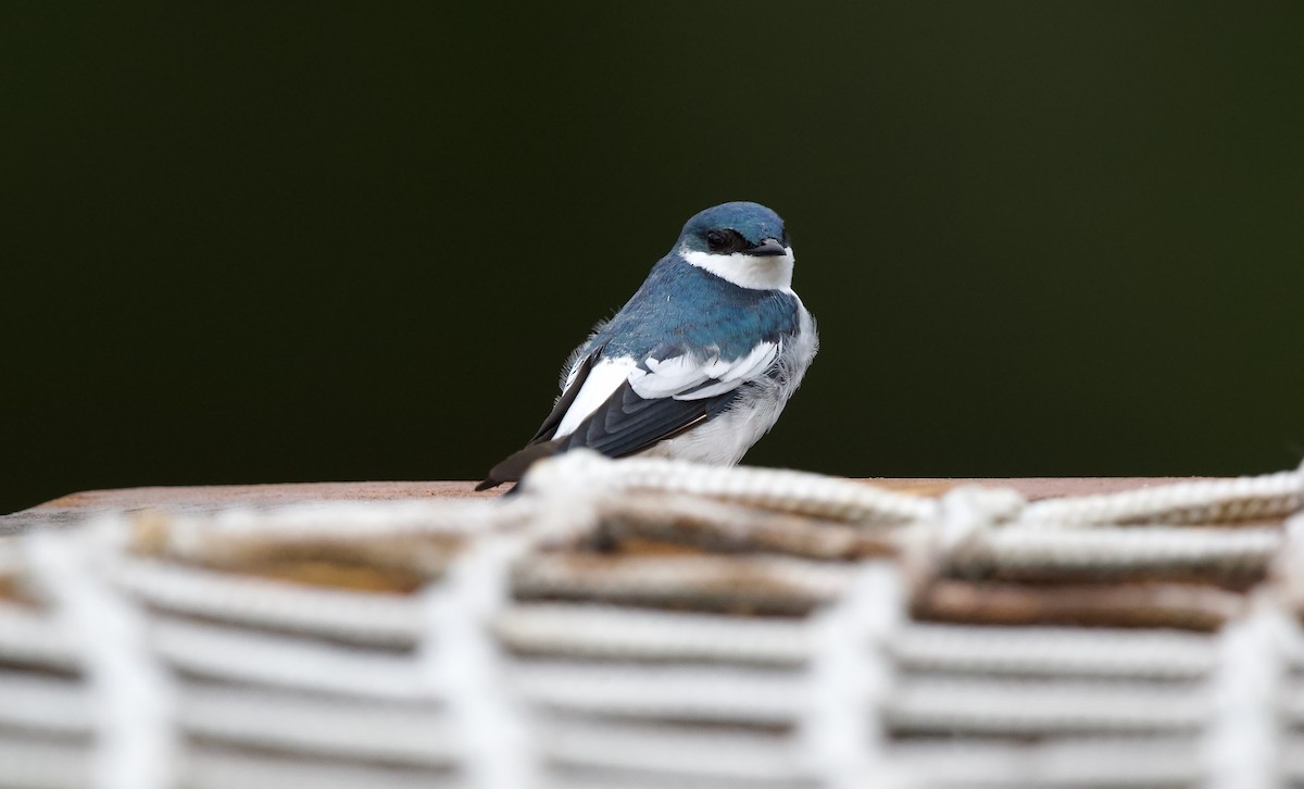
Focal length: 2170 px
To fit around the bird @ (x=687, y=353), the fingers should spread 2.3 inches.
